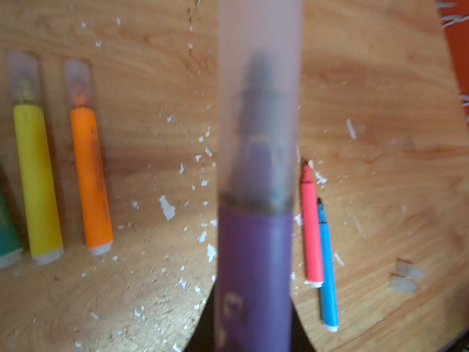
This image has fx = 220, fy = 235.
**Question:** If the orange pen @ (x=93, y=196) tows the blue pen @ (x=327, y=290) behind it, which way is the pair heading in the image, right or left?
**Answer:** left

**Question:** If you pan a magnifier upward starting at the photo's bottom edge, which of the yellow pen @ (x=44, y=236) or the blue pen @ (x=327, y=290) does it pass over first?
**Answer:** the blue pen

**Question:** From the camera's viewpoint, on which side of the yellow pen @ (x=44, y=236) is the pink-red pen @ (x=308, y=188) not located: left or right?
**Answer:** left

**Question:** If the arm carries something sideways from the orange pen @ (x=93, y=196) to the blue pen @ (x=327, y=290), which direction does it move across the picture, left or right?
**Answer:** right

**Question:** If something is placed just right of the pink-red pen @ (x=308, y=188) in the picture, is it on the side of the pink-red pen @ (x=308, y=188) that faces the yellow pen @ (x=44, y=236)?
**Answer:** no

